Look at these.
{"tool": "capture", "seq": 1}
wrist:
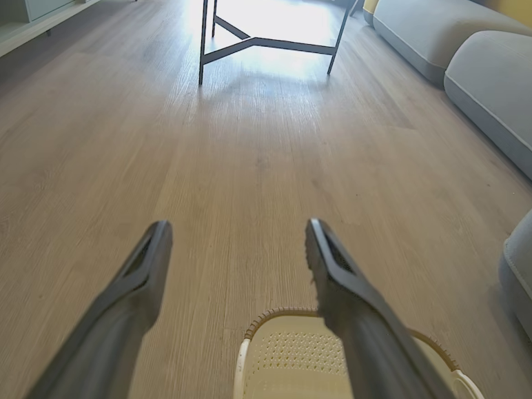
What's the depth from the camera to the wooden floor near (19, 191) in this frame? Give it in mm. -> 784
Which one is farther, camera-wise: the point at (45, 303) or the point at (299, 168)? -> point at (299, 168)
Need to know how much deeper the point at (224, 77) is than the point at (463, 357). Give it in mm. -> 806
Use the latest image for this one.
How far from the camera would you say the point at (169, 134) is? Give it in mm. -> 1067
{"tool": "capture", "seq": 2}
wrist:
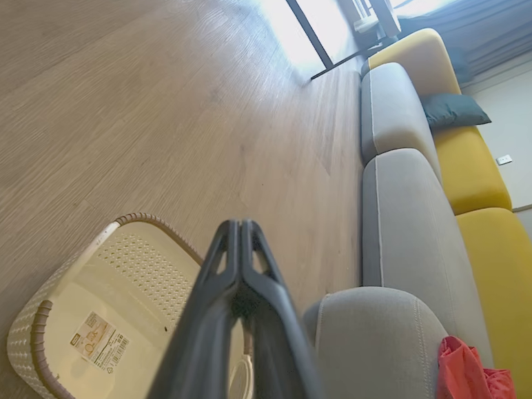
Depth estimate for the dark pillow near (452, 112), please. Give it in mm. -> 2530
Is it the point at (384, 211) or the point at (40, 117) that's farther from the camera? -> point at (384, 211)
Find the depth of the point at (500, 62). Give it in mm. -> 3349
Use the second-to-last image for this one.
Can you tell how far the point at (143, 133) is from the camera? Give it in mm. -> 1043
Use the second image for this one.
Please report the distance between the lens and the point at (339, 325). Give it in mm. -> 765
